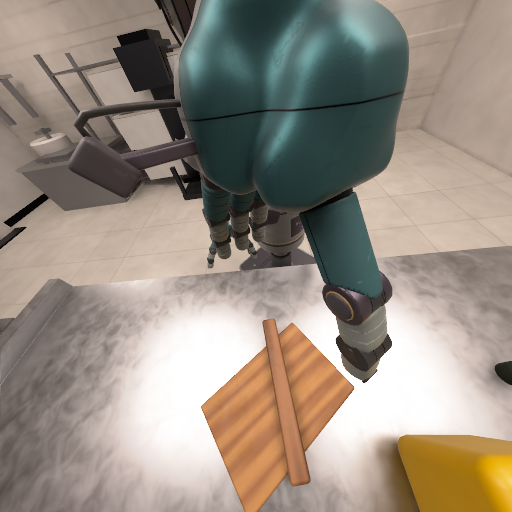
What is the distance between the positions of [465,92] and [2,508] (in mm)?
5478

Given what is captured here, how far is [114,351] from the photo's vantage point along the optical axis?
721 millimetres

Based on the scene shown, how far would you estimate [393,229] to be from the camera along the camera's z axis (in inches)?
80.63

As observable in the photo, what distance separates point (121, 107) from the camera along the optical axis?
85 millimetres

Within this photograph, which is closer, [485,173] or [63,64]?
[485,173]

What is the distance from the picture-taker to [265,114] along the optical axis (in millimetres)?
87

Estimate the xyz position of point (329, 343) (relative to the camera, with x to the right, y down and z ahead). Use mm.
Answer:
(256, 304, 627)

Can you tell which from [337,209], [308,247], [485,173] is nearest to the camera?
[337,209]

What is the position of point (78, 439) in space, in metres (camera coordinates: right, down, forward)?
(-0.551, 0.570, 0.560)

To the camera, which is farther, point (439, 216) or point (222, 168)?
point (439, 216)

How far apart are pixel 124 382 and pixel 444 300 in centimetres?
119.7

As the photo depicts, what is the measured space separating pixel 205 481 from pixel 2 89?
6.13 m

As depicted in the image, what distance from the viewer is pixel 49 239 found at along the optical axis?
9.816ft

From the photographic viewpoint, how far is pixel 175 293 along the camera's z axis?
0.86m

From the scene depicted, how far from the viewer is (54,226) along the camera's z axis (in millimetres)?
3249

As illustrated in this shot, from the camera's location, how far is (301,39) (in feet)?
0.23

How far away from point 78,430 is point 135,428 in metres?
0.20

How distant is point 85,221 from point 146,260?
1957mm

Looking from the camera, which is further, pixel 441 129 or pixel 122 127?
pixel 441 129

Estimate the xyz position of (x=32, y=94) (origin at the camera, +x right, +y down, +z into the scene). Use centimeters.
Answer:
(-395.3, -285.6, 318.9)

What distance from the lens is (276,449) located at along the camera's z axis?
0.48 m

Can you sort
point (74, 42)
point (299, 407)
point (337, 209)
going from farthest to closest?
1. point (74, 42)
2. point (299, 407)
3. point (337, 209)

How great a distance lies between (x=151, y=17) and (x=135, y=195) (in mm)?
2579
